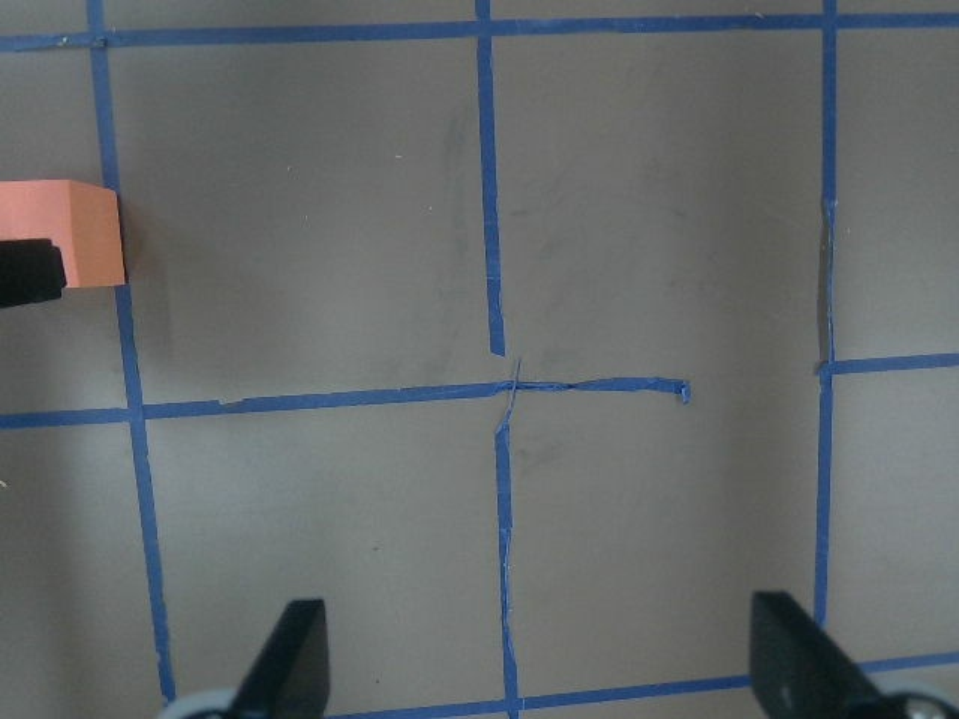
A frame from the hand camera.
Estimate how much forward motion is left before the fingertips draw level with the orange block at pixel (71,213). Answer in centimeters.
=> 24.0 centimeters
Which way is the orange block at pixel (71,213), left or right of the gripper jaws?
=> left
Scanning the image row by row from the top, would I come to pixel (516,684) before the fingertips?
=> no
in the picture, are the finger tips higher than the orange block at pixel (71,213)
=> no
